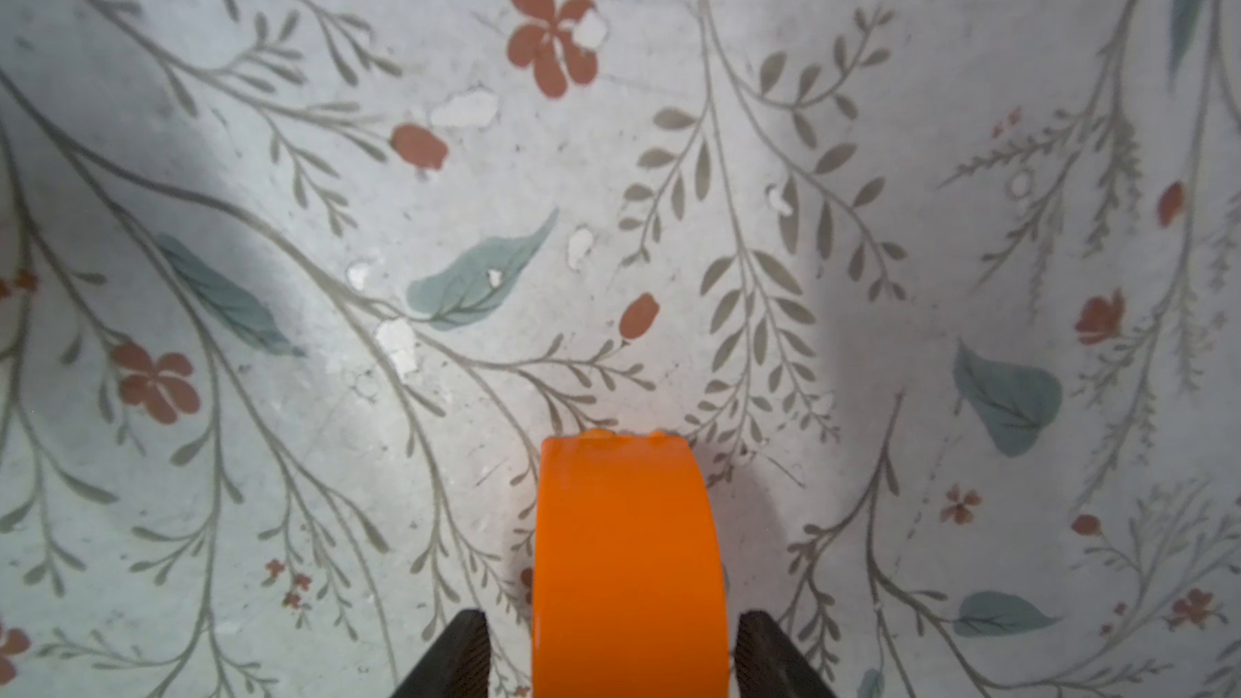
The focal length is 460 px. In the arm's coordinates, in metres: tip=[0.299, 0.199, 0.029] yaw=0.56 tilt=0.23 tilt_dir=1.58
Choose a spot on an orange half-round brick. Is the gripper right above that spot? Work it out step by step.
Orange half-round brick: at (628, 615)
Spot straight below the gripper: (613, 639)
Offset right in the picture ≈ 0.001 m
Offset up in the picture ≈ 0.018 m
Picture right, in the arm's axes = (cos(yaw), sin(yaw)) = (cos(0.56), sin(0.56)) = (0.847, 0.531)
Picture up, in the arm's axes = (-sin(yaw), cos(yaw)) = (-0.531, 0.847)
Move = offset right × picture right + offset up × picture up = 0.001 × (0.847, 0.531) + 0.018 × (-0.531, 0.847) = (-0.009, 0.016) m
Target = tip + move = (0.299, 0.199) + (-0.009, 0.016) = (0.290, 0.215) m
Distance to move = √((-0.009)² + 0.016²) = 0.018 m
Lined up (within 0.02 m)? 0.018 < 0.02, so yes
